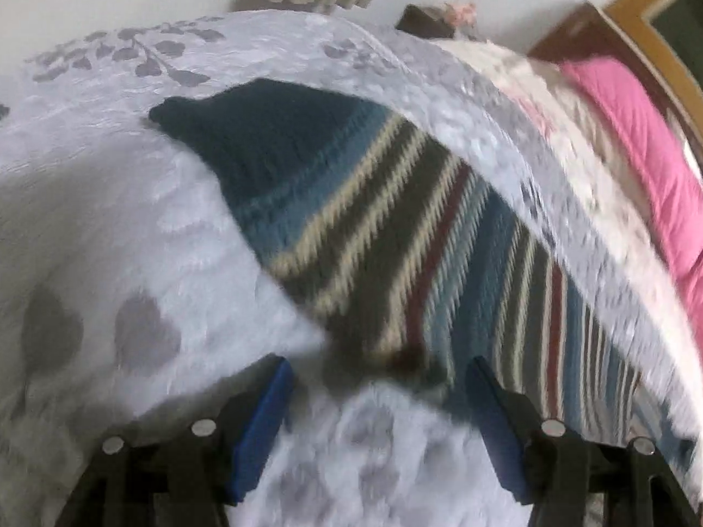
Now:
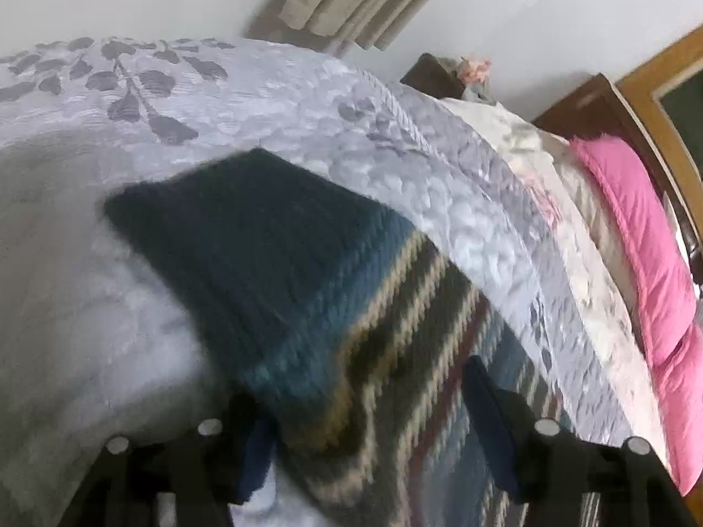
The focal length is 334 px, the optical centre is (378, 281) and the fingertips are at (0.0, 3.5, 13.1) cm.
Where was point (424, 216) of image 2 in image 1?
[404, 109]
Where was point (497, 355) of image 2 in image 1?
[486, 213]
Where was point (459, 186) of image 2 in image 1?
[435, 90]
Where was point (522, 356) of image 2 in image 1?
[514, 217]
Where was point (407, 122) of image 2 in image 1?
[387, 53]
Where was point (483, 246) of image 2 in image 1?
[463, 131]
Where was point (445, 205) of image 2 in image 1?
[423, 103]
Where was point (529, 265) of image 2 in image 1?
[514, 151]
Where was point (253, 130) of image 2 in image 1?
[254, 71]
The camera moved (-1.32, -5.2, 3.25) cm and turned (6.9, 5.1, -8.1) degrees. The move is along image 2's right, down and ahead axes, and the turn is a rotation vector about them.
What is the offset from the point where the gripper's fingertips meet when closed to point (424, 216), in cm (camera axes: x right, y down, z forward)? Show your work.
In image 1: (404, 109)
Lens distortion: too large to triangulate
Depth by eye: about 19.0 cm
Right of the camera = (x - centre x) * depth / focal length = (424 - 378) * 19.0 / 334 = 2.6 cm
Down from the camera = (y - centre y) * depth / focal length = (216 - 281) * 19.0 / 334 = -3.7 cm
From the fingertips = (right, down, depth) - fingertips = (2.6, -3.7, 19.0) - (0.0, 3.5, 13.1) = (2.6, -7.2, 5.9) cm
Is that point where the fingertips would close? no
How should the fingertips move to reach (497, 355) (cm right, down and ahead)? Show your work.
In image 1: (486, 213)
Lens distortion: too large to triangulate
Depth by eye: about 17.7 cm
Right of the camera: about 6.7 cm
Down from the camera: about 4.2 cm
From the fingertips = (right, down, depth) - fingertips = (6.7, 4.2, 17.7) - (0.0, 3.5, 13.1) = (6.7, 0.7, 4.6) cm
Is that point where the fingertips would close? no
